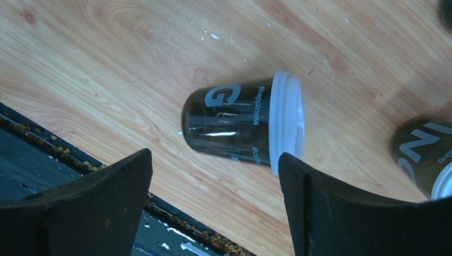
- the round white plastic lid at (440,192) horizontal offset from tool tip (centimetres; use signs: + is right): 17.2
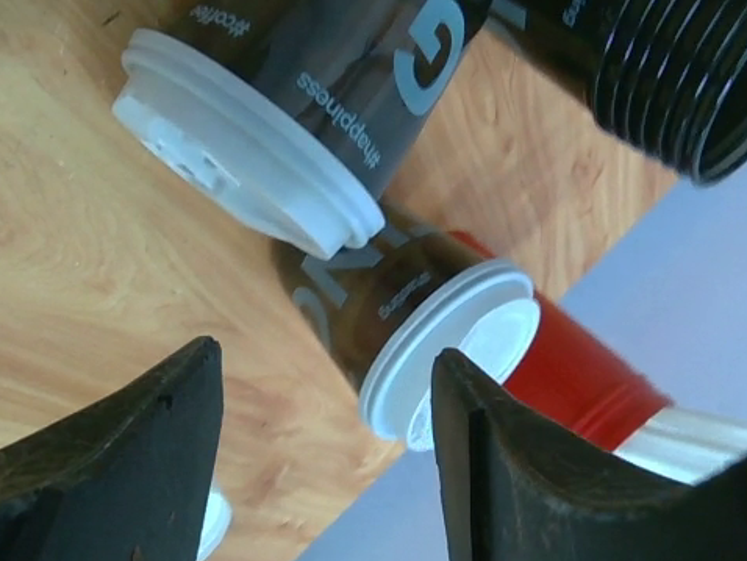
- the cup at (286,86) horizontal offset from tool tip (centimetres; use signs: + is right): -1.1
